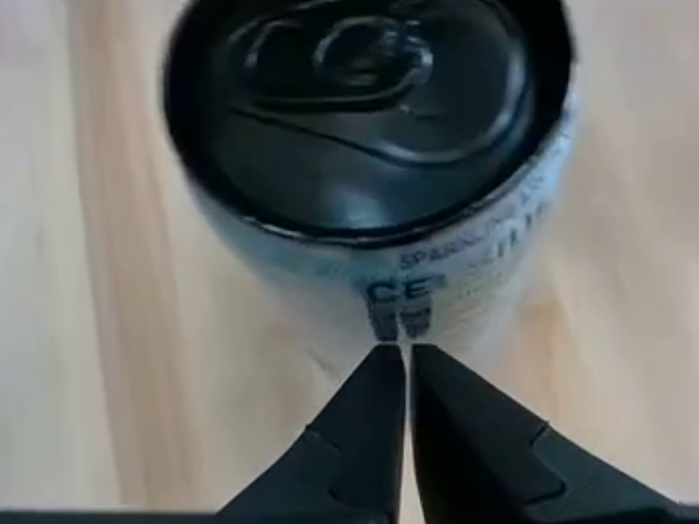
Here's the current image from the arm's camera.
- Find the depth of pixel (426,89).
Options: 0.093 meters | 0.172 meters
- 0.093 meters
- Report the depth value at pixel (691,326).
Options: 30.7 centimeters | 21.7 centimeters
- 21.7 centimeters
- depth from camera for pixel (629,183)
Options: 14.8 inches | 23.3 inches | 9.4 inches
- 9.4 inches
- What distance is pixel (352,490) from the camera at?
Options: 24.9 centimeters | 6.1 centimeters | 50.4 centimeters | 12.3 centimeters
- 6.1 centimeters
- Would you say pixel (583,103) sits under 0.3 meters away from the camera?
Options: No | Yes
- Yes
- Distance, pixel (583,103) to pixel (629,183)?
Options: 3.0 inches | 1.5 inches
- 1.5 inches
